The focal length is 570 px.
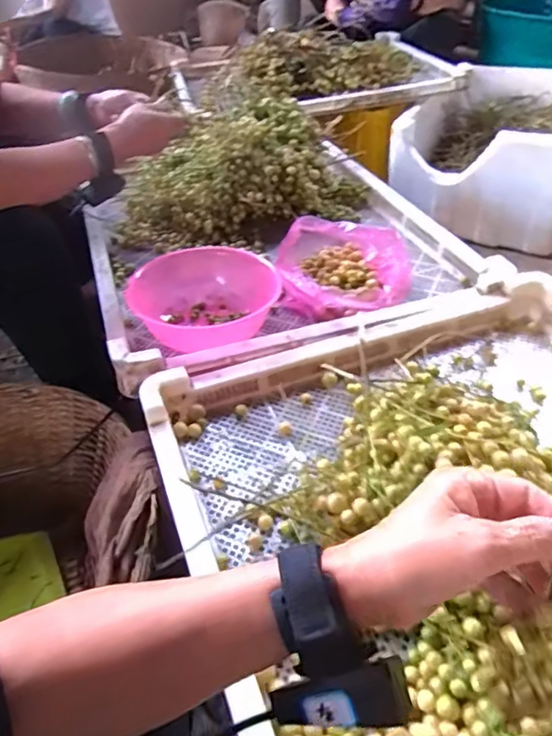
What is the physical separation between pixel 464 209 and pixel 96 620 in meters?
1.434

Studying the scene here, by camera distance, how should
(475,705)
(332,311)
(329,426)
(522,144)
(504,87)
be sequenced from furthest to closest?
(504,87) → (522,144) → (332,311) → (329,426) → (475,705)

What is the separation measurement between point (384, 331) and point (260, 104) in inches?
24.58

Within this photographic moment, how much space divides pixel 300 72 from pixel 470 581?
1595mm

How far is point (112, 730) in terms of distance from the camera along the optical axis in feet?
1.028

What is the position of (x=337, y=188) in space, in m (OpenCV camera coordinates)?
(0.120, -0.353, 1.103)

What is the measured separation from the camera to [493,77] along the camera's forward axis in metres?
1.761

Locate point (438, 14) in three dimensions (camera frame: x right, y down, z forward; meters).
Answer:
(0.532, -1.166, 1.827)

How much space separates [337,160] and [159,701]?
3.549 feet

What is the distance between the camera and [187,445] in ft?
2.215

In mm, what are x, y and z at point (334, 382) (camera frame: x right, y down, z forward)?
(74, 17, 742)

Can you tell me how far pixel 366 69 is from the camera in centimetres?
151.2

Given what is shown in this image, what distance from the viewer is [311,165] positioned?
1.059 meters

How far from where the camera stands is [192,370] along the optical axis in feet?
2.455

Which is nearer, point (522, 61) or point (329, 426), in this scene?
point (329, 426)

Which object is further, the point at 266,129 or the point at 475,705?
the point at 266,129

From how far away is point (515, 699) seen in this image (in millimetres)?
347

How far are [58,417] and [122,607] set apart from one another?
2.027 feet

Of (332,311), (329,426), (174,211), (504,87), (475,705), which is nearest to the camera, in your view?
(475,705)

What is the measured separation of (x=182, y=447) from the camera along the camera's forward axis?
0.672 metres

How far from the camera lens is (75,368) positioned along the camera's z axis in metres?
0.930

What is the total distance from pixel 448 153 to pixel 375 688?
5.412 feet

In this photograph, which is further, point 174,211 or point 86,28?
point 86,28
